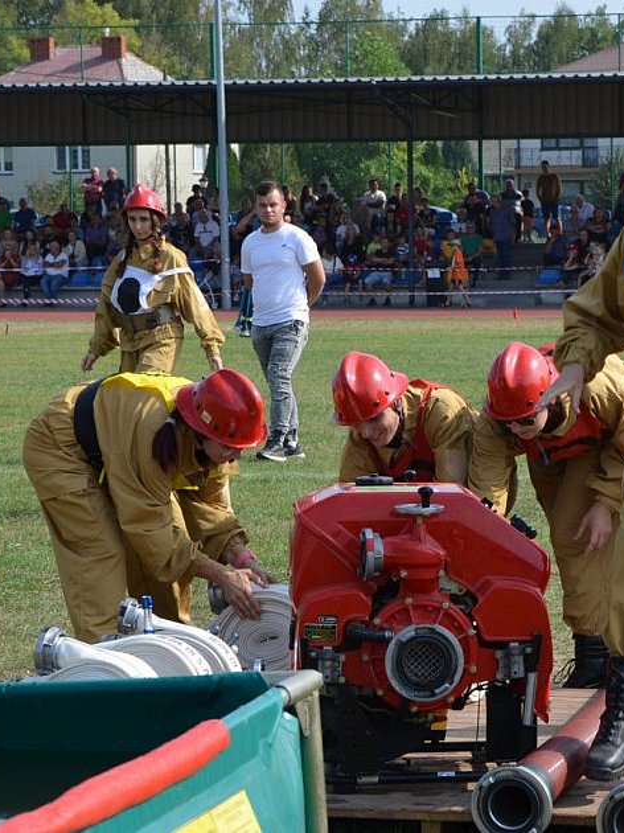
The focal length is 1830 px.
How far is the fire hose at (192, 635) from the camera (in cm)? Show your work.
Opposite edges: (121, 608), (242, 665)
True span ≈ 41.8 cm
Span in the image = √((242 − 121)² + (665 − 608)²) = 134 px
Depth = focal length × true span ÷ span in the image = 1830 × 41.8 ÷ 134 = 570.9 cm
